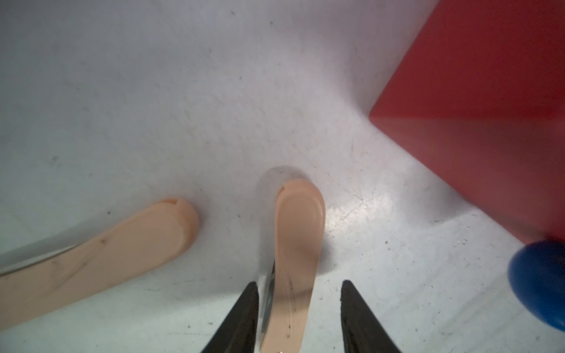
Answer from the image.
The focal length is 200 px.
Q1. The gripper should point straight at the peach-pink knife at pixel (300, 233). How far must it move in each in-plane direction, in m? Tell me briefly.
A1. Shift 0.004 m to the right and 0.030 m up.

